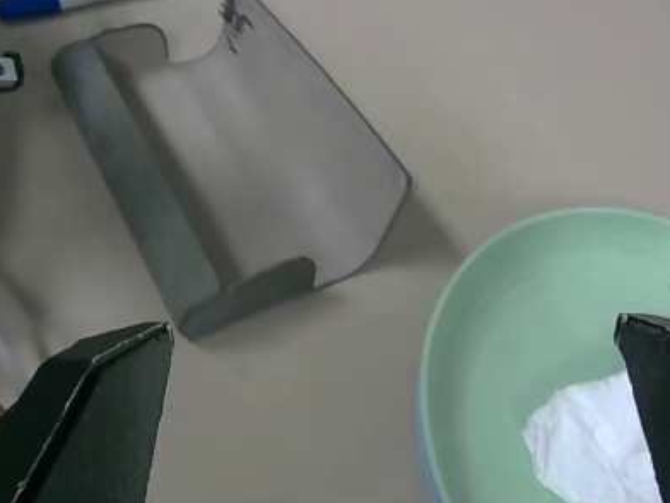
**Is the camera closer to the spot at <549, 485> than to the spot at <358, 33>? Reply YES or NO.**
YES

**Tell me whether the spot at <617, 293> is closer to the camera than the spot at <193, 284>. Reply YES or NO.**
NO

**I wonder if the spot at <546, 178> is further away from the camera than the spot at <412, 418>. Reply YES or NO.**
YES

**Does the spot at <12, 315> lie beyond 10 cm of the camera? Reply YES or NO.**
YES

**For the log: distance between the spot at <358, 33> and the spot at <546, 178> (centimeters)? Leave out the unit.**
11.9

